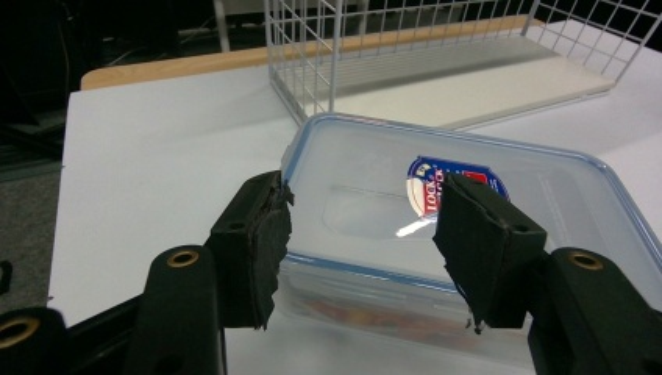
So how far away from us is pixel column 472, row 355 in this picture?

About 7 inches

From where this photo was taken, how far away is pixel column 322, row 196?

About 7 inches

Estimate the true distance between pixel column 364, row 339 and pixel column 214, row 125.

About 9 inches

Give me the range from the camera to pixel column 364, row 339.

About 8 inches

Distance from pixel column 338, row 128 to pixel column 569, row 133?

About 11 inches

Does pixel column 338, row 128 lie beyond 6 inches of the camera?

Yes

